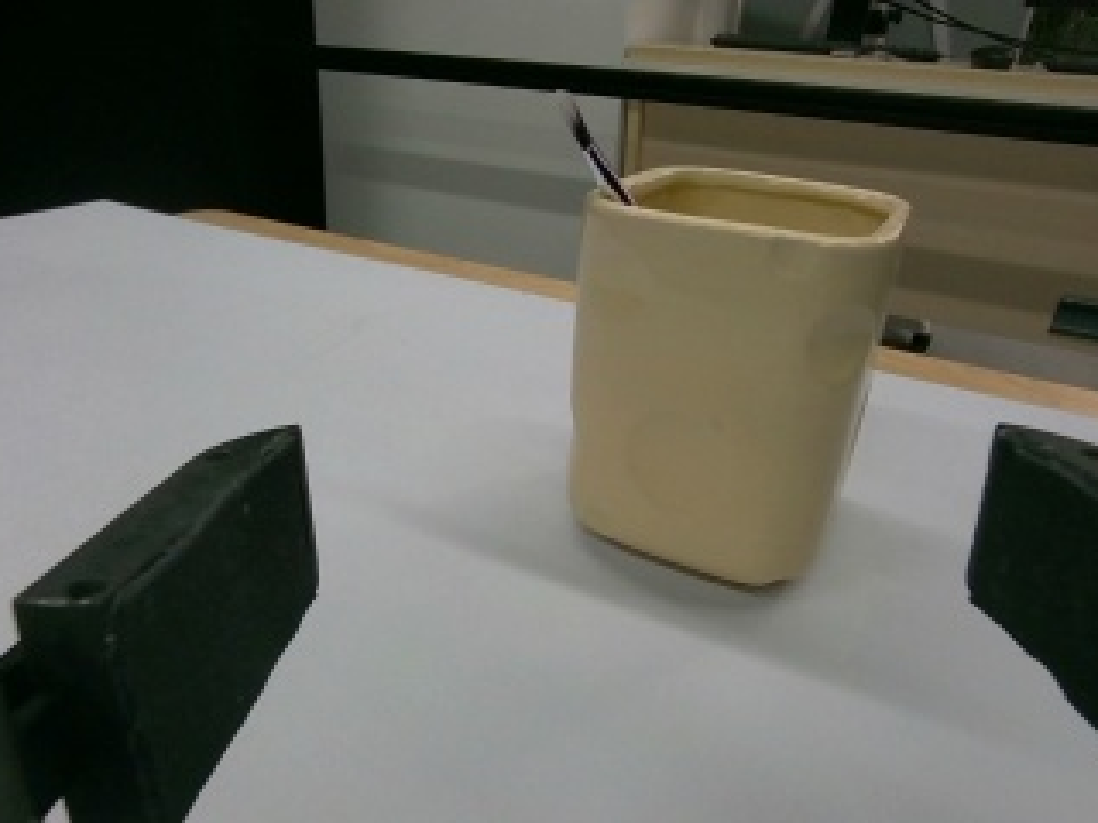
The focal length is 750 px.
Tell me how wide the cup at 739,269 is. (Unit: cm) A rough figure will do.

8

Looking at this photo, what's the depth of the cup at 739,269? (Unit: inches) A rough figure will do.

7

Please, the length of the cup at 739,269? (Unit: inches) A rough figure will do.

5

